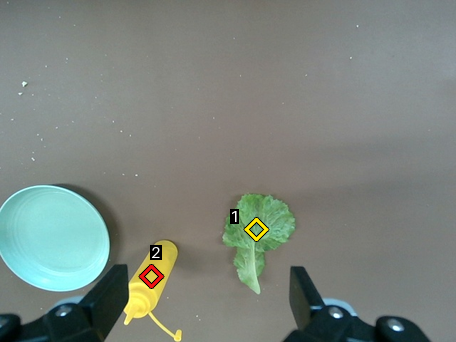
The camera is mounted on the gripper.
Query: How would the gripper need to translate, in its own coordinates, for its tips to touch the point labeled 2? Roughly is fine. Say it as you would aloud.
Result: left by ten centimetres; down by eleven centimetres; forward by twenty-one centimetres
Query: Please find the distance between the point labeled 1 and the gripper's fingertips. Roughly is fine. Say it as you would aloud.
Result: thirty-one centimetres
